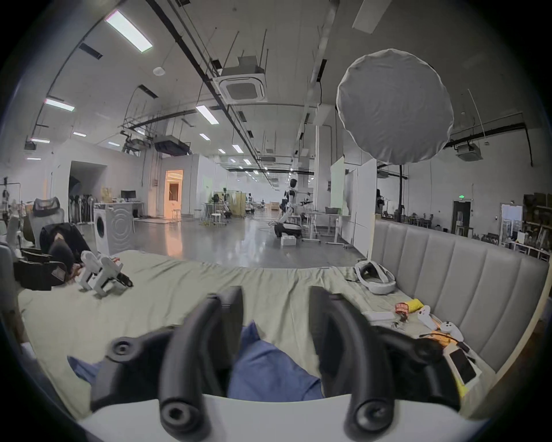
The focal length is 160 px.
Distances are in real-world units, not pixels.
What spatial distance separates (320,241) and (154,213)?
271.17 inches

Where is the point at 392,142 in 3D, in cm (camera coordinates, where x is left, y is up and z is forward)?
(-80.6, 54.7, 85.6)

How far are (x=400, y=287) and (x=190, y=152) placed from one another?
26.576ft

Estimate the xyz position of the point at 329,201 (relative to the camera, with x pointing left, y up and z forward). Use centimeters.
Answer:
(-186.1, 71.3, 553.2)

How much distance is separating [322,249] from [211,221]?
423.4 cm

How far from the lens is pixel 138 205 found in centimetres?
540.4

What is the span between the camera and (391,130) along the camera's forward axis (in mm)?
805

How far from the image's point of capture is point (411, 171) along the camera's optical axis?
18.939ft

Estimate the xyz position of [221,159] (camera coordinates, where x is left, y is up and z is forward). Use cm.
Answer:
(264.4, 302.2, 734.7)

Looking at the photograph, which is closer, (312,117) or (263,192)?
(312,117)

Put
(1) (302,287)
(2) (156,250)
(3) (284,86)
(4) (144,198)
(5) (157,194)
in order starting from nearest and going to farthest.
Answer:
(1) (302,287), (2) (156,250), (3) (284,86), (4) (144,198), (5) (157,194)

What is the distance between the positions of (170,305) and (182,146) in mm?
7184

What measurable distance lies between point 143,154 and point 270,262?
24.358 ft

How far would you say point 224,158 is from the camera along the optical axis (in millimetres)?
7337

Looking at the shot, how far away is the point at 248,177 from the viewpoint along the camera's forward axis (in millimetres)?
7244

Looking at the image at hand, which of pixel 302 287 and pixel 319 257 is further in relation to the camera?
pixel 319 257

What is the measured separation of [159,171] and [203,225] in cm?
387.8

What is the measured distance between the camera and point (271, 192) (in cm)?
713.1

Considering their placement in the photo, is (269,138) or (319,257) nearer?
(319,257)

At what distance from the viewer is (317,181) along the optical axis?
561.3cm

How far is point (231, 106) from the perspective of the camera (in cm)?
469.3

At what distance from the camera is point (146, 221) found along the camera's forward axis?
16.528 ft

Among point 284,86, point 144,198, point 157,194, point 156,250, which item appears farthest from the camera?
point 157,194
